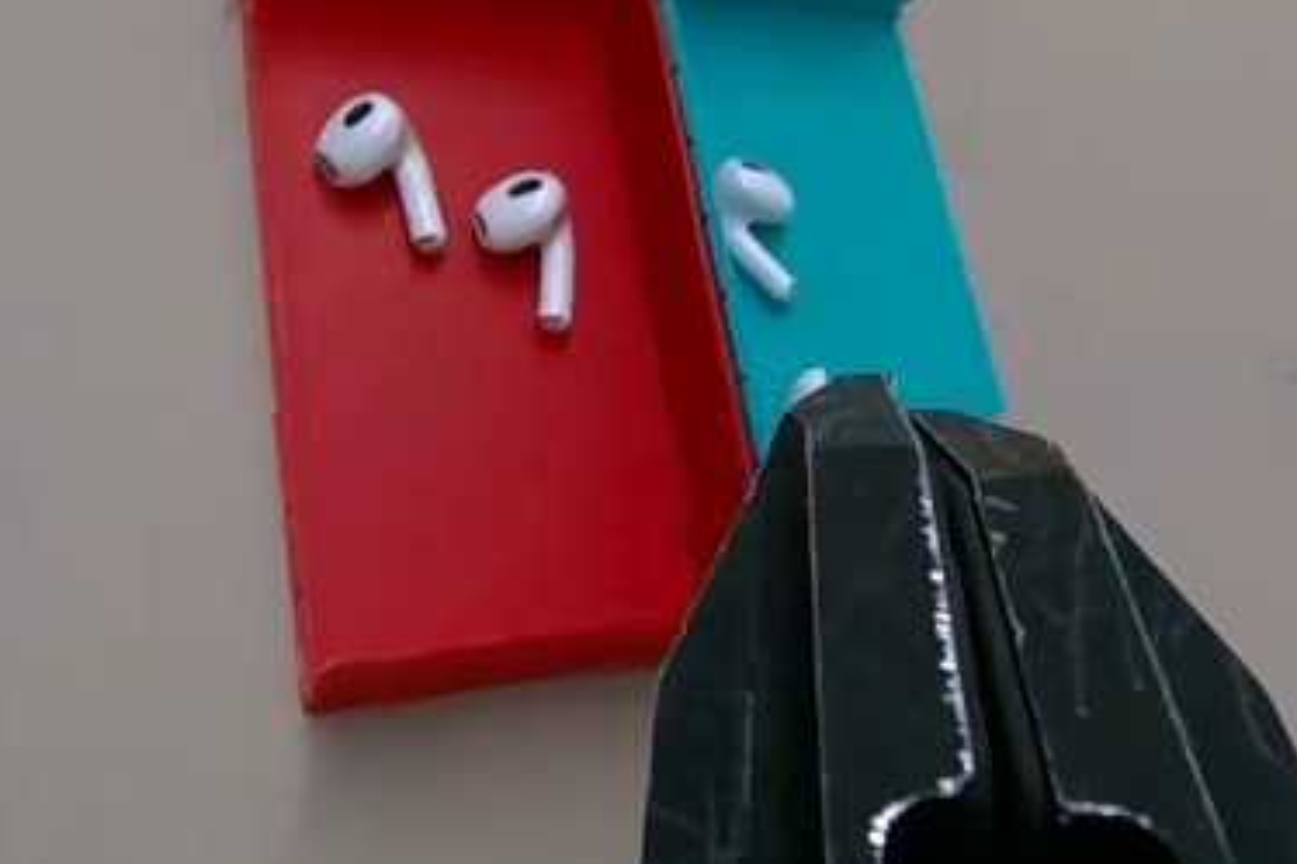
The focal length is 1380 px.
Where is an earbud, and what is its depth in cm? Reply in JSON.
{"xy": [365, 140], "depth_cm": 24.9}
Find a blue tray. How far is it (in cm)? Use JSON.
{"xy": [782, 1], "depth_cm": 31.4}
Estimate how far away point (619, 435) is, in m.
0.256
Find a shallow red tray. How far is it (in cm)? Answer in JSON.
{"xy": [514, 497], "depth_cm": 24.3}
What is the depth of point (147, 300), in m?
0.236
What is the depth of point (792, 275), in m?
0.285
